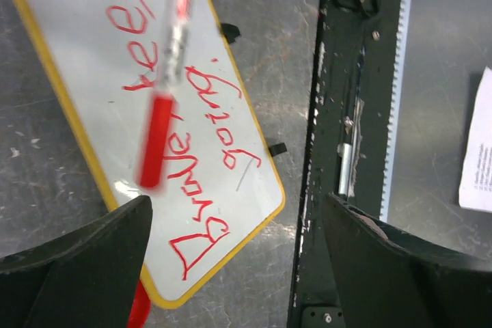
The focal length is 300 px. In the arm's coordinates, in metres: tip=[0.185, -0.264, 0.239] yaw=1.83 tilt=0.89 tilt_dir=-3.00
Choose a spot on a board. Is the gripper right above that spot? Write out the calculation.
Board: pixel (219, 199)
Going straight down, the gripper lands at: (217, 183)
Gap right in the picture: about 0.002 m
Gap up in the picture: about -0.015 m
Picture right, in the arm's axes = (cos(yaw), sin(yaw)) = (cos(1.83), sin(1.83)) = (-0.256, 0.967)
Picture up, in the arm's axes = (-sin(yaw), cos(yaw)) = (-0.967, -0.256)
Move = gap right * picture right + gap up * picture up = 0.002 * (-0.256, 0.967) + (-0.015) * (-0.967, -0.256) = (0.014, 0.006) m
Target = tip + move = (0.185, -0.264) + (0.014, 0.006) = (0.199, -0.258) m
Distance to move = sqrt(0.014^2 + 0.006^2) = 0.015 m
Lined up (within 0.02 m)? 0.015 < 0.02, so yes
